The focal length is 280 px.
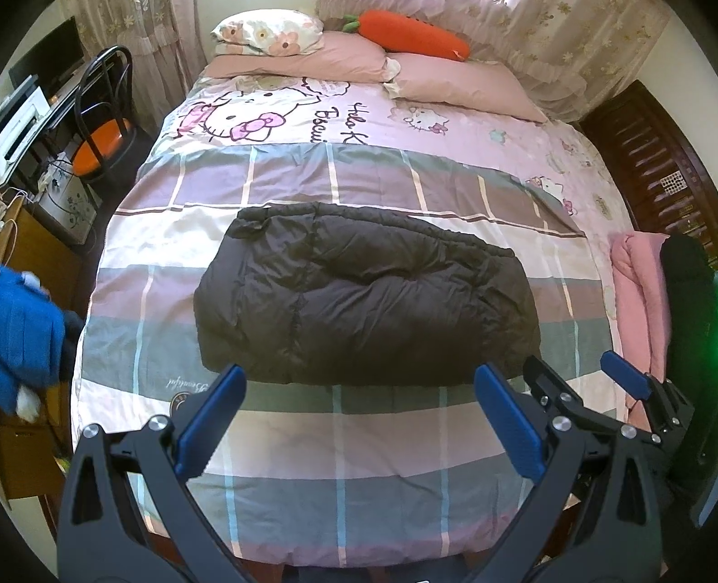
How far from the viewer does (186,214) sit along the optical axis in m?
0.54

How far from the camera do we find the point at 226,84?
2.327 feet

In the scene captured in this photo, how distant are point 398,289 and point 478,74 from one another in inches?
42.92

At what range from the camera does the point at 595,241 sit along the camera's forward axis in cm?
70.5

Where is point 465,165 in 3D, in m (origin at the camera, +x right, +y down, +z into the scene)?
(0.308, -0.361, 0.704)

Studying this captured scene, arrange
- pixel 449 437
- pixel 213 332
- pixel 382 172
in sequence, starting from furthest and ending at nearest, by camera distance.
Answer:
1. pixel 382 172
2. pixel 449 437
3. pixel 213 332

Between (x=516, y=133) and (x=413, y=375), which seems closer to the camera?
(x=413, y=375)

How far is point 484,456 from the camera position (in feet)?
1.54

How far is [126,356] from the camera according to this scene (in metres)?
0.42

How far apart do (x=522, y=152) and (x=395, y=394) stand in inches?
36.16

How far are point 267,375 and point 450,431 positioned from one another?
0.37 m

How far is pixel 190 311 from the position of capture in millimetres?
473

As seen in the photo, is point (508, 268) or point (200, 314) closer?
point (200, 314)

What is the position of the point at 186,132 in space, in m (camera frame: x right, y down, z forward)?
(-0.522, -0.480, 0.624)

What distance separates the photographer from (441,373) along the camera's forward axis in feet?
1.37

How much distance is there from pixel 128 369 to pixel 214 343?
0.27m

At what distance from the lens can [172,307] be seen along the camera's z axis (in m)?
0.47

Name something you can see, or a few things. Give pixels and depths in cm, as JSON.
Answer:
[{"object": "plaid duvet", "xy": [359, 451], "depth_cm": 45.2}]
